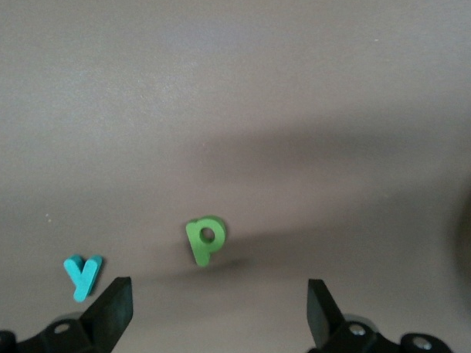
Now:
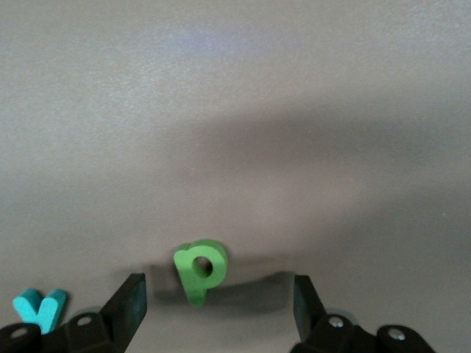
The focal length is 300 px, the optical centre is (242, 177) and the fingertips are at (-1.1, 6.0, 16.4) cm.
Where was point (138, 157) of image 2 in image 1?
[160, 153]
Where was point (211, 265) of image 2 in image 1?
[214, 234]
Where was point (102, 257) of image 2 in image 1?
[130, 229]
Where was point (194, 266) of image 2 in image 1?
[200, 234]
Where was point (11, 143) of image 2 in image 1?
[66, 143]
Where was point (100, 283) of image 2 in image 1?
[128, 250]
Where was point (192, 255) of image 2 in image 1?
[200, 226]
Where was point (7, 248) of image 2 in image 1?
[58, 223]
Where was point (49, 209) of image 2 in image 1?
[91, 193]
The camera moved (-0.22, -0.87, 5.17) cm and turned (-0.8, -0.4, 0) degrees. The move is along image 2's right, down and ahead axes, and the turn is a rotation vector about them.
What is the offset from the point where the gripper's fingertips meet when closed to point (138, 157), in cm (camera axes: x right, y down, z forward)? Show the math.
Same point in image 1: (160, 153)
Lens distortion: small
With the camera's turn undone = (160, 153) rotated by (0.8, 0.4, 0) degrees = (162, 149)
Parallax in x = 162 − 138 = 24 px
Pixels from centre = 162 − 242 = -80 px
Depth = (focal length × move right − pixels from centre × move ahead) ÷ parallax = (300 × (-0.22) − (-80) × 5.17) ÷ 24 = (-66 − (-413.6)) ÷ 24 = 347.6 ÷ 24 = 14.5 cm
Right of the camera = (x − centre x) × depth ÷ focal length = (138 − 242) × 14.5 ÷ 300 = -5.0 cm
Down from the camera = (y − centre y) × depth ÷ focal length = (157 − 177) × 14.5 ÷ 300 = -1.0 cm
Offset = (right, down, depth) − fingertips = (-5.0, -1.0, 14.5) − (-1.1, 6.0, 16.4) = (-3.9, -7.0, -1.9) cm
Between the fingers? no
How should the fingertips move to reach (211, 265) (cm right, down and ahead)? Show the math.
Same point in image 1: (214, 234)
Lens distortion: small
With the camera's turn undone = (214, 234) rotated by (0.8, 0.4, 0) degrees = (216, 230)
Parallax in y = 230 − 265 = -35 px
Pixels from centre = 230 − 177 = 53 px
Depth = (focal length × move down − pixels from centre × move ahead) ÷ parallax = (300 × (-0.87) − 53 × 5.17) ÷ (-35) = (-261 − 274.01) ÷ (-35) = -535.01 ÷ (-35) = 15.3 cm
Right of the camera = (x − centre x) × depth ÷ focal length = (211 − 242) × 15.3 ÷ 300 = -1.6 cm
Down from the camera = (y − centre y) × depth ÷ focal length = (265 − 177) × 15.3 ÷ 300 = 4.5 cm
Offset = (right, down, depth) − fingertips = (-1.6, 4.5, 15.3) − (-1.1, 6.0, 16.4) = (-0.5, -1.5, -1.1) cm
Between the fingers? maybe
